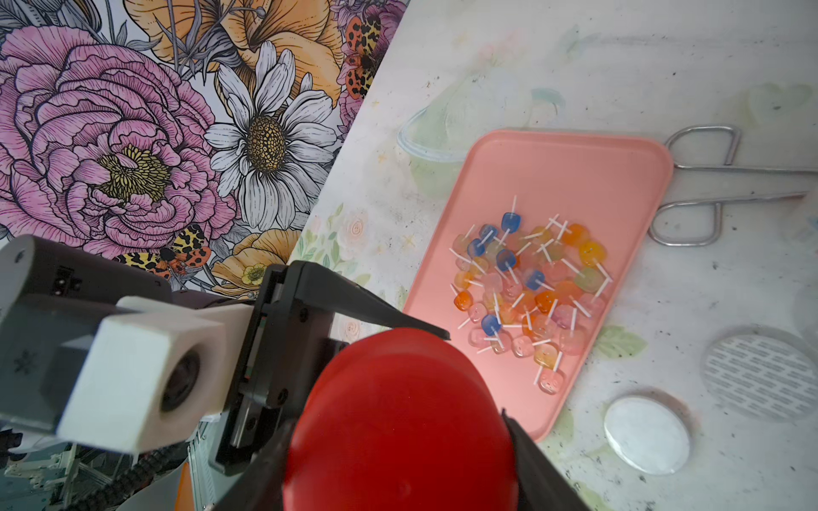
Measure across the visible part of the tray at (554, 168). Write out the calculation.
True size ≈ 22.3 cm
Edges: (440, 217), (613, 299)
Size in the image = sqrt((613 - 440)^2 + (299 - 217)^2) = 191 px
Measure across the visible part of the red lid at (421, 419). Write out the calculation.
True size ≈ 5.9 cm
Edges: (300, 419), (502, 419)
Size in the image = 502 - 300 = 202 px
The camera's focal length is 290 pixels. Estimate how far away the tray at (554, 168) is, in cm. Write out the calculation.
Depth = focal length * true size / size in the image = 290 * 22.3 / 191 = 33.9 cm
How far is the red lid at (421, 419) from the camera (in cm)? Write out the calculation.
Depth = focal length * true size / size in the image = 290 * 5.9 / 202 = 8.5 cm
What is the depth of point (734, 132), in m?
0.245
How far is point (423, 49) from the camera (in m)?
0.536
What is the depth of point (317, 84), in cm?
59.2
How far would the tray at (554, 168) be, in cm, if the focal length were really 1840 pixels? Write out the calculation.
Depth = focal length * true size / size in the image = 1840 * 22.3 / 191 = 214.8 cm
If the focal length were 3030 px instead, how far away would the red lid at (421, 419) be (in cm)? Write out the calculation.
Depth = focal length * true size / size in the image = 3030 * 5.9 / 202 = 88.5 cm
